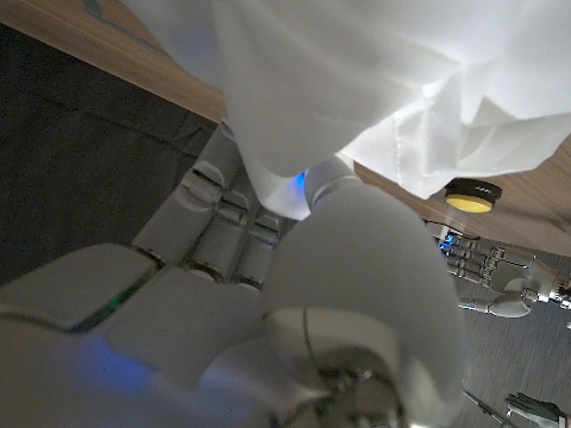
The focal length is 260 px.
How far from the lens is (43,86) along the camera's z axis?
58.5 centimetres

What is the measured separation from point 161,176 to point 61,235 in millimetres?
274

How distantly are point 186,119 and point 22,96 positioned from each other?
1.054ft

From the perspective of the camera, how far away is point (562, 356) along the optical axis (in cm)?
162.2

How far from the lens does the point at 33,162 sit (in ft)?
2.03

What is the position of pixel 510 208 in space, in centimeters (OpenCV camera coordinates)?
(49.8, -1.1, 56.6)

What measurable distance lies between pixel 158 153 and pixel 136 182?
0.296 ft

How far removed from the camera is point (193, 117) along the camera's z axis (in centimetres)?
70.2

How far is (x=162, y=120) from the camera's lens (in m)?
0.68

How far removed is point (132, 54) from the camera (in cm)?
41.7

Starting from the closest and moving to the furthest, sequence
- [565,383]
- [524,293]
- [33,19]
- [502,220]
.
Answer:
[33,19] < [524,293] < [502,220] < [565,383]

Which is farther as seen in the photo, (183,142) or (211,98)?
(183,142)

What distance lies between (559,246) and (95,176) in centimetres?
133.8

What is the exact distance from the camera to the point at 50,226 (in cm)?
66.4

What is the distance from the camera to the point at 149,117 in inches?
26.29

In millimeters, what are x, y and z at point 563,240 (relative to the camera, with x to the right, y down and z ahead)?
(760, 68, 694)

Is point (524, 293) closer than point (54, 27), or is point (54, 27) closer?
point (54, 27)

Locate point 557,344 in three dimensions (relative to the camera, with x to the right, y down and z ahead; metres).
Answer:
(1.760, 0.779, 1.631)

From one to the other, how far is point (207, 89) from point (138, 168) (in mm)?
347

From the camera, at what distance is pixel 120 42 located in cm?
39.1

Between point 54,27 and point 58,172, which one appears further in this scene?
point 58,172

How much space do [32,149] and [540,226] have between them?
121.1 centimetres

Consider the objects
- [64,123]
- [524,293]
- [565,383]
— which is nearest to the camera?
[524,293]
